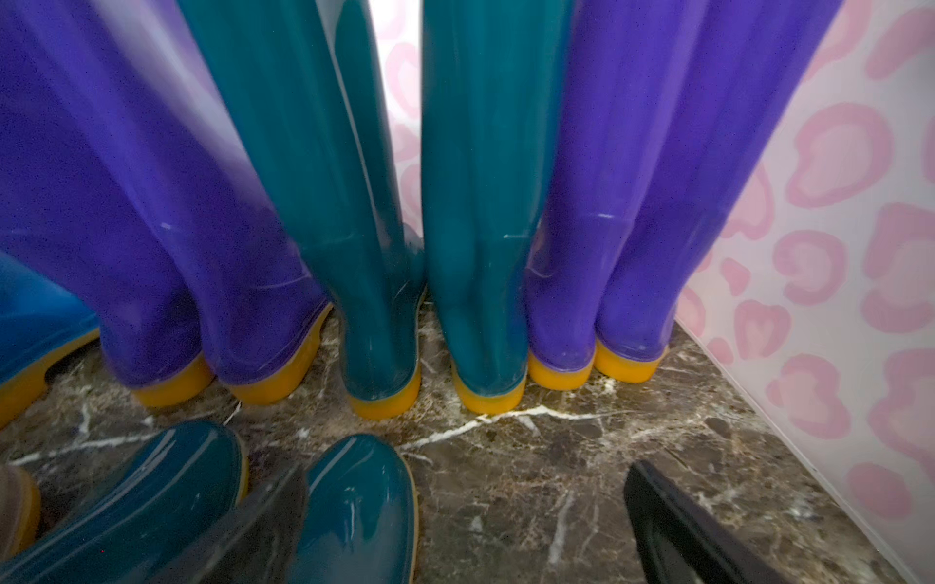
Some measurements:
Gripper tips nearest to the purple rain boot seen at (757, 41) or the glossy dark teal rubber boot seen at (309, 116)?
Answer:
the glossy dark teal rubber boot
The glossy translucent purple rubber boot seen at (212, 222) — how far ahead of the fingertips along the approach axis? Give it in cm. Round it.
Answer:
roughly 12 cm
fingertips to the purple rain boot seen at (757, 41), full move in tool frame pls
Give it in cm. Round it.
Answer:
right 12 cm / up 11 cm / forward 10 cm
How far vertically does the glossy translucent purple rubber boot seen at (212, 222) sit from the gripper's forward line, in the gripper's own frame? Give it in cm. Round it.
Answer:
up 4 cm
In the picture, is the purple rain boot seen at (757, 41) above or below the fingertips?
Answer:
above
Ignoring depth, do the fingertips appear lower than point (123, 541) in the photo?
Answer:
no
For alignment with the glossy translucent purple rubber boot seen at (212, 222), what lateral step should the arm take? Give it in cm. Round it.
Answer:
left 14 cm
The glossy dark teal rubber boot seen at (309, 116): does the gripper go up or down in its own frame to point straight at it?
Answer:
up
